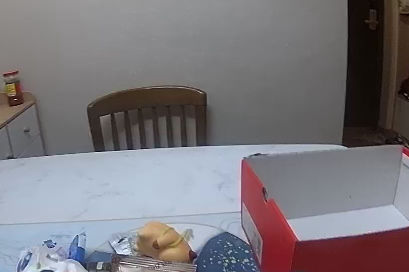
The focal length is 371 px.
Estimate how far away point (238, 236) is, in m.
0.523
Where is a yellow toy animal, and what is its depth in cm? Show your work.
Pixel: (161, 239)
Edge pixels: (136, 236), (191, 247)
Size in the image = √((191 − 136)² + (247 − 236)²) = 56 px
Actual size ≈ 6.8 cm
Depth = focal length × actual size / size in the image = 371 × 6.8 / 56 = 45.0 cm
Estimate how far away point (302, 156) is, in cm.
50.6
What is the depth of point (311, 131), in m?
1.471
